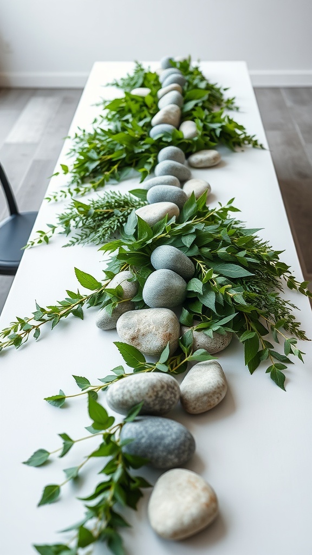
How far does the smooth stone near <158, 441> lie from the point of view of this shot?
4.4 ft

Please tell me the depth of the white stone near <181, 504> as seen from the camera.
4.2 ft

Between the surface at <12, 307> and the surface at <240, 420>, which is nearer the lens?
the surface at <240, 420>

